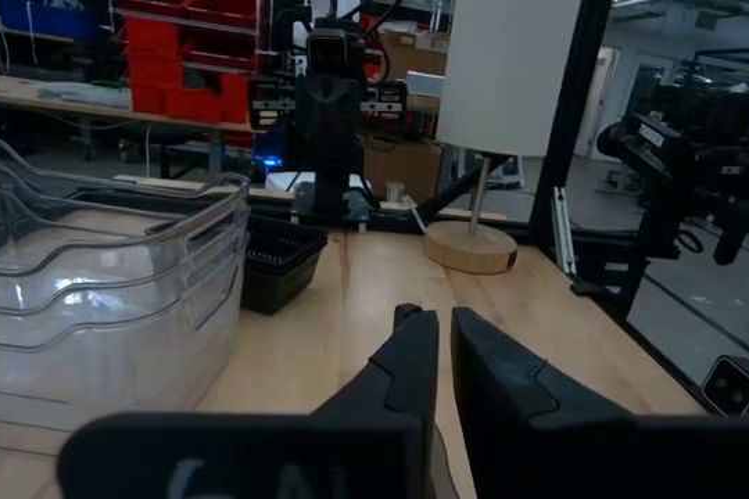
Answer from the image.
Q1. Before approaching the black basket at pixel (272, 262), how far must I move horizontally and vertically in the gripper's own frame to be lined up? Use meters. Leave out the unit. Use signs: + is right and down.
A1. -0.15, 0.11

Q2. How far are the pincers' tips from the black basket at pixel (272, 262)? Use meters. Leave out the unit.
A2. 0.38

